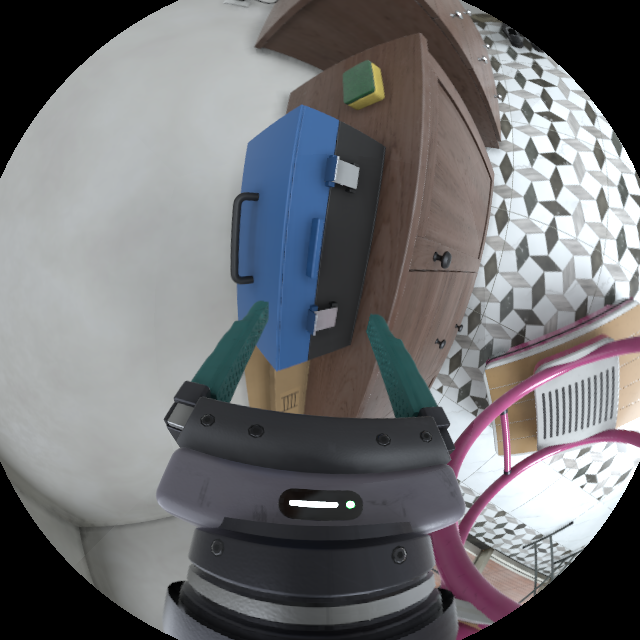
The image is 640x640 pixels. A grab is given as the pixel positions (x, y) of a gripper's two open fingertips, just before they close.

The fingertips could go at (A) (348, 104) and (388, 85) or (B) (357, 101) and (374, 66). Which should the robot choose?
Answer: A

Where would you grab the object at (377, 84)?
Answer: [[349, 110], [387, 95]]

